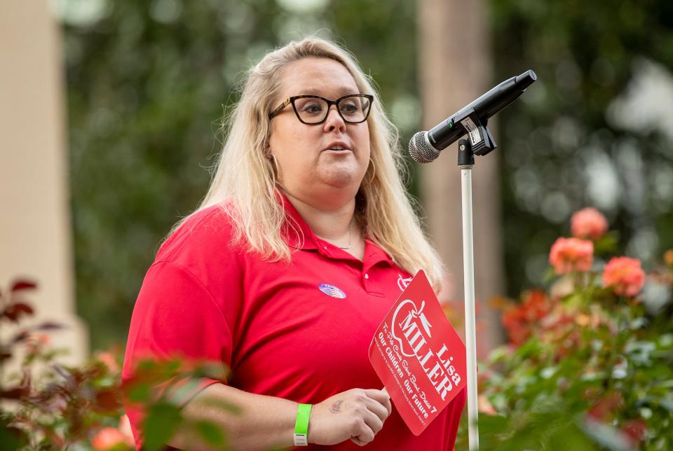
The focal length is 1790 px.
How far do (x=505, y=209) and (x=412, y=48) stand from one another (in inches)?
105

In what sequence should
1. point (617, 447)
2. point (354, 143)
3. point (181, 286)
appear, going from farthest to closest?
point (354, 143), point (181, 286), point (617, 447)

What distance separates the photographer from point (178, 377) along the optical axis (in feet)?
6.78

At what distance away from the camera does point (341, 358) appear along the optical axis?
4156 millimetres

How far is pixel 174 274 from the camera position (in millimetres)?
4055

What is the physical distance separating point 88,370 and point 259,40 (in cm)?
2351

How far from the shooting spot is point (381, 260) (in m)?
4.84

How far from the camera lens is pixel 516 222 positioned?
25.8 meters

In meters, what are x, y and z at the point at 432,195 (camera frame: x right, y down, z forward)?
(0.87, -0.27, 16.11)

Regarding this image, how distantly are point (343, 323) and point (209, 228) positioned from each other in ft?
1.31

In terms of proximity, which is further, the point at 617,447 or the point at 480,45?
the point at 480,45

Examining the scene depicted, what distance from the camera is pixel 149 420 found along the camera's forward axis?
1839 mm

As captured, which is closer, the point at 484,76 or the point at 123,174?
the point at 484,76

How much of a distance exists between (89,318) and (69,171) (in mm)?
2827

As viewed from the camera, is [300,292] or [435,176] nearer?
[300,292]

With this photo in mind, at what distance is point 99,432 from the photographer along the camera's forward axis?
577 cm

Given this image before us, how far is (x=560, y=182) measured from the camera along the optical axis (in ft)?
83.6

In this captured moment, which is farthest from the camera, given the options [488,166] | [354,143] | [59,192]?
[488,166]

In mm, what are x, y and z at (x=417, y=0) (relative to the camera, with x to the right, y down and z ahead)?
(1128, -3139, 24969)

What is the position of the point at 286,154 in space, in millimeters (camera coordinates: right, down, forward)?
(-132, -187, 4719)

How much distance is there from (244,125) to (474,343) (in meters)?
1.26

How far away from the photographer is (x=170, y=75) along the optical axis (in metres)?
26.1

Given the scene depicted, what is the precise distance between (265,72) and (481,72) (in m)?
11.1
